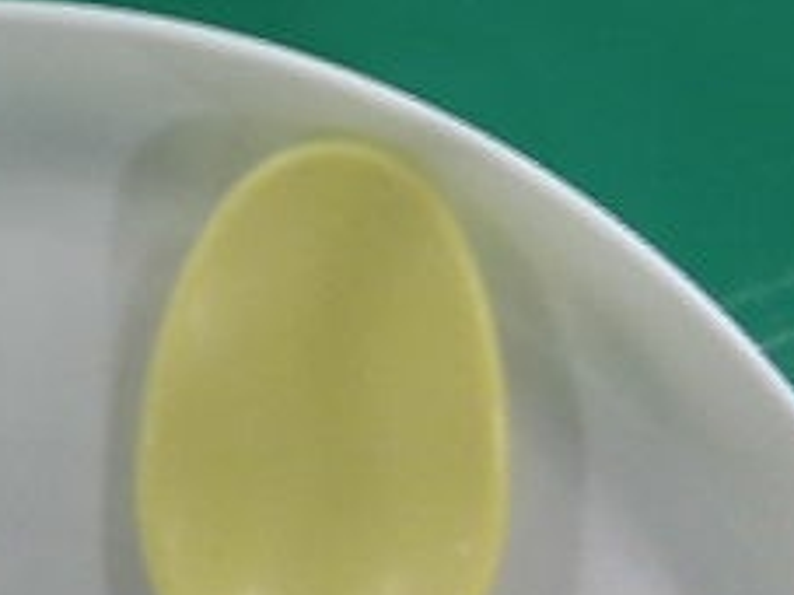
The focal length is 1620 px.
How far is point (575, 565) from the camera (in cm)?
15.3
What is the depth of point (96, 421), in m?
0.153
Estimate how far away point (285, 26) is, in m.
0.159
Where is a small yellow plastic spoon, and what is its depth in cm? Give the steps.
Position in the image: (327, 414)
Edge pixels: (141, 530), (505, 530)
Apparent span = 505 - 141 = 364 px
Actual span ≈ 3.3 cm
Distance = focal length × actual span / apparent span = 1620 × 3.3 / 364 = 14.7 cm
